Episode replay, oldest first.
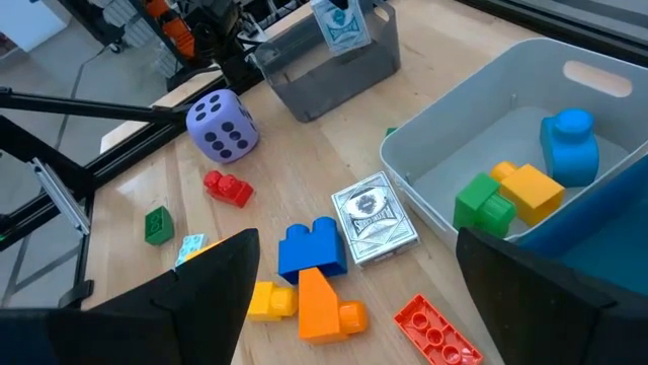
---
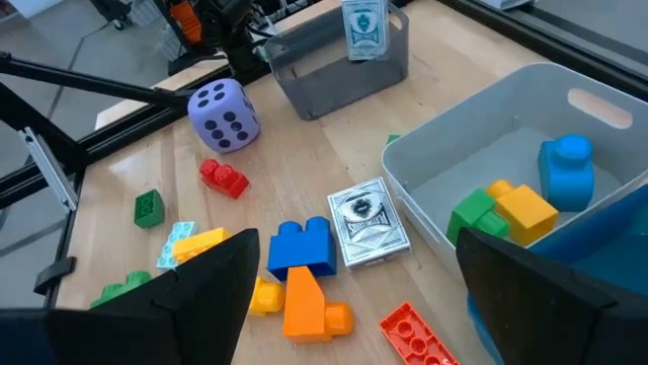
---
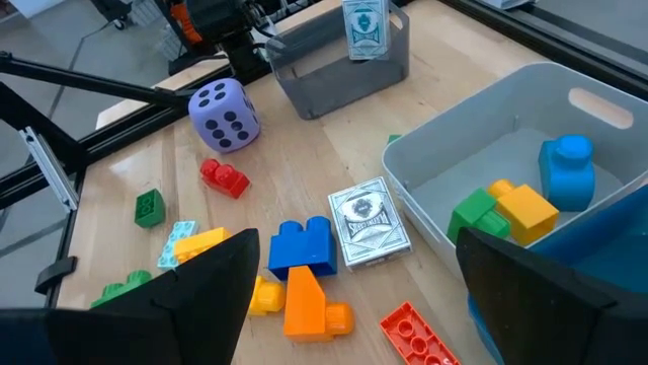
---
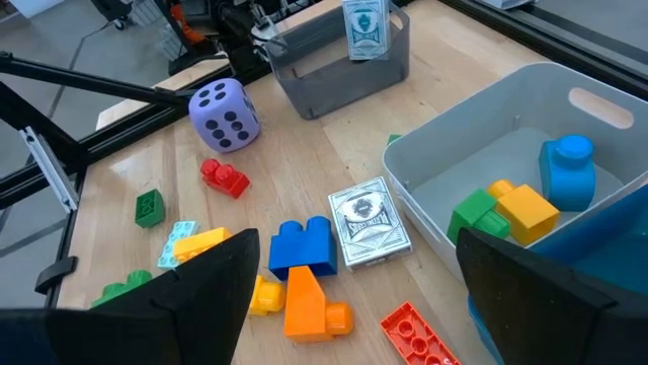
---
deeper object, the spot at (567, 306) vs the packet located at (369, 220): the packet located at (369, 220)
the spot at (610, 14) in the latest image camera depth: 1650 mm
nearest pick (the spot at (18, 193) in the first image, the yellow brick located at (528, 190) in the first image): the yellow brick located at (528, 190) in the first image
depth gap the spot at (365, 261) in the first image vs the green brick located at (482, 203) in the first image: 63 mm
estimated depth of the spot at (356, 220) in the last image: 342 mm
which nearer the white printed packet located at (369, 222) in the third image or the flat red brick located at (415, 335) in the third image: the flat red brick
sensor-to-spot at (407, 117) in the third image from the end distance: 436 mm
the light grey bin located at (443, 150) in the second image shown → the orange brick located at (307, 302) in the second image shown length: 205 mm
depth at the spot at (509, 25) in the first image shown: 447 mm
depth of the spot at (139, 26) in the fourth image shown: 3573 mm
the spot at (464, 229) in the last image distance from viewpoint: 103 mm
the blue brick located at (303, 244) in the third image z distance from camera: 329 mm
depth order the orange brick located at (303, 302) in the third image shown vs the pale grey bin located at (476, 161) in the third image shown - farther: the pale grey bin
